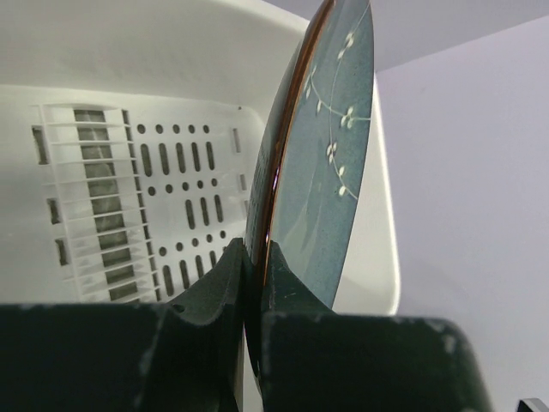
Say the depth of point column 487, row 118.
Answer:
It's about 59.7 cm away.
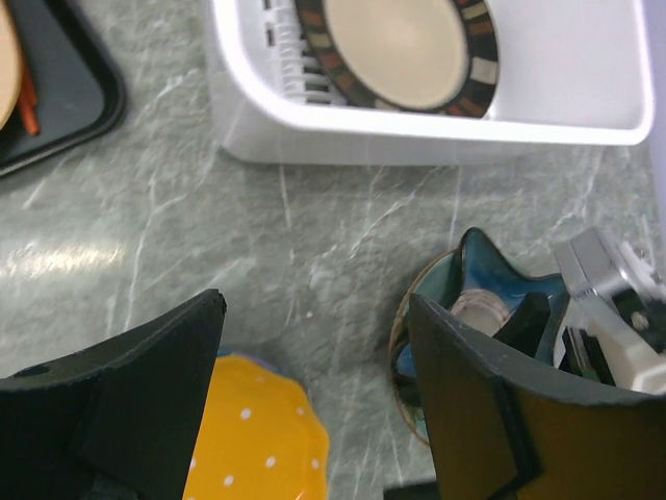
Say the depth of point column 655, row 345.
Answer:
It's about 16.6 cm away.
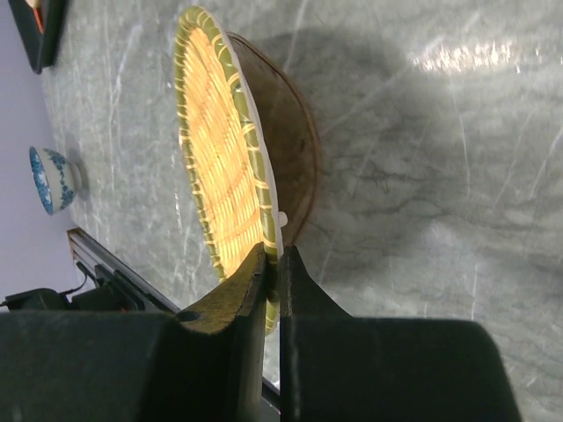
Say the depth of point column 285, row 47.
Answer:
It's about 20.7 cm away.
